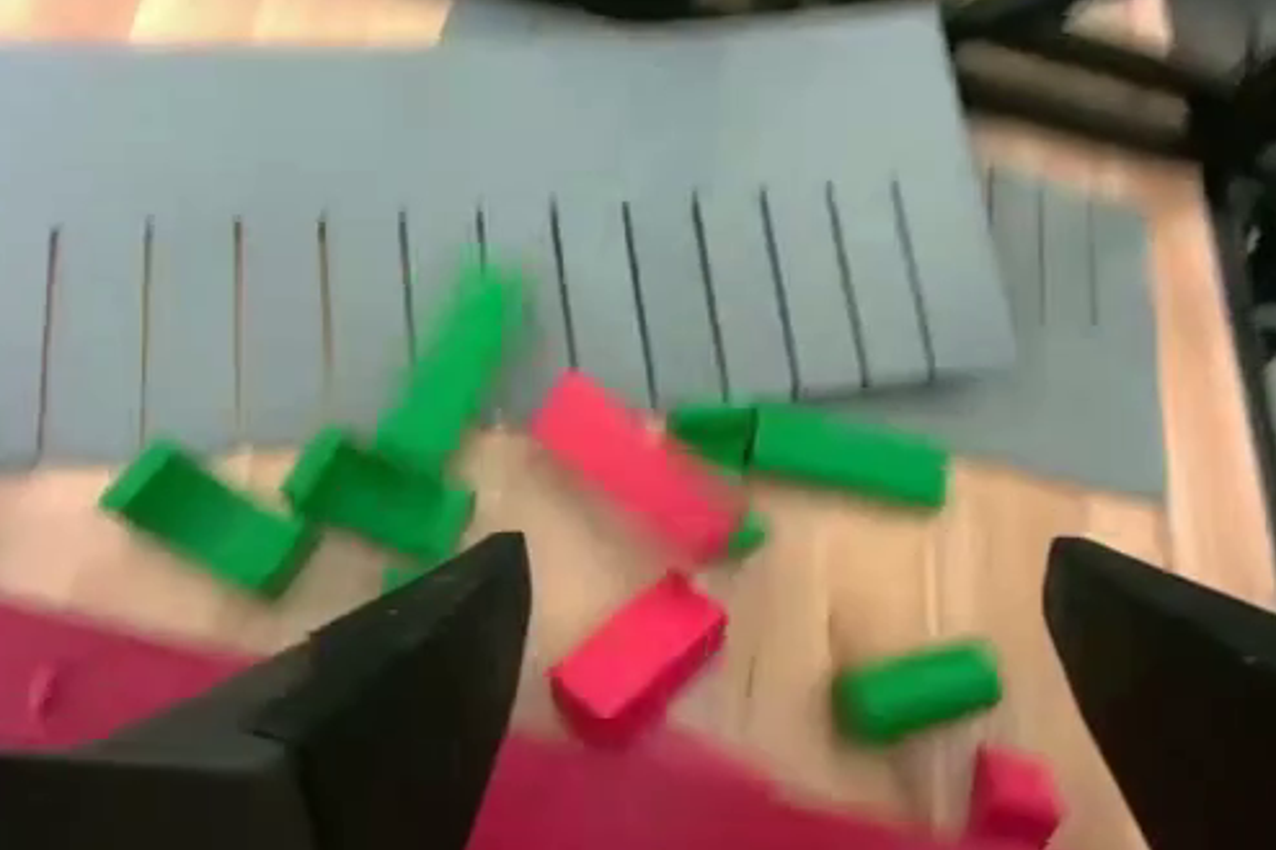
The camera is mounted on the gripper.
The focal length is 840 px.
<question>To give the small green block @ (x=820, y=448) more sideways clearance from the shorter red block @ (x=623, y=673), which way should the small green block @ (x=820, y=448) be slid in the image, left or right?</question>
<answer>Right.</answer>
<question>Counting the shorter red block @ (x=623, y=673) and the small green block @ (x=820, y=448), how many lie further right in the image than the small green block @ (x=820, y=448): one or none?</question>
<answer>None.</answer>
